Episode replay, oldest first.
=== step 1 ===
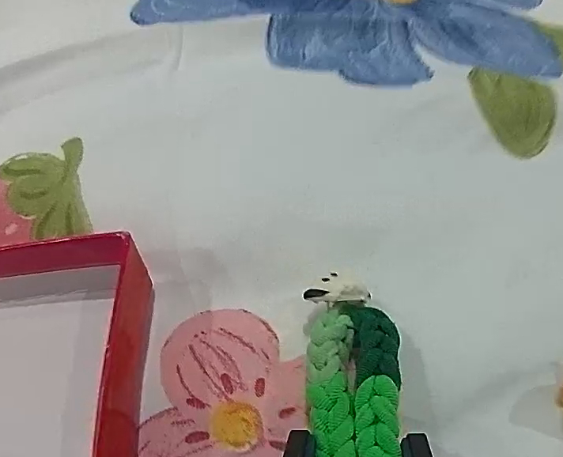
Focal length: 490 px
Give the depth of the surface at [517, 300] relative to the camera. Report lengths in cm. about 15.6 cm
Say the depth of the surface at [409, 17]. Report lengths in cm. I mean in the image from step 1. about 27.1 cm
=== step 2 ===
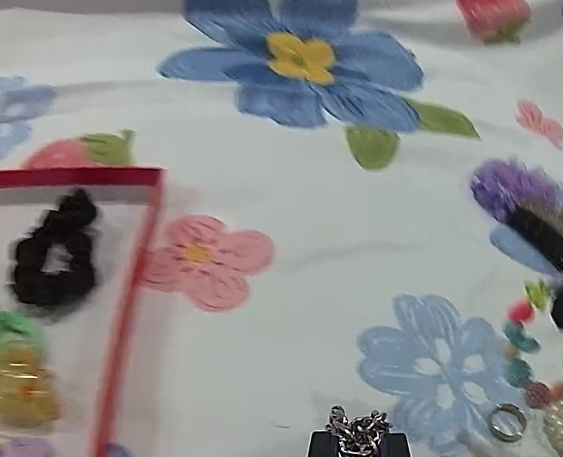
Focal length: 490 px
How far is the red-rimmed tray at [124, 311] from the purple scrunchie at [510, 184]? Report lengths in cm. about 33.1 cm
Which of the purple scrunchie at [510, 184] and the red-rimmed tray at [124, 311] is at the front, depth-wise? the red-rimmed tray
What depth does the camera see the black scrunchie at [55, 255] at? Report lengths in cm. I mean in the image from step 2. about 27.8 cm
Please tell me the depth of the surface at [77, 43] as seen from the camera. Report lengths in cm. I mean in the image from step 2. about 44.6 cm
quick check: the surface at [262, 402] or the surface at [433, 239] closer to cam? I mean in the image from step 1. the surface at [262, 402]
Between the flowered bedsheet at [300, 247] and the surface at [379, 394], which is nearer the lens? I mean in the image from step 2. the surface at [379, 394]
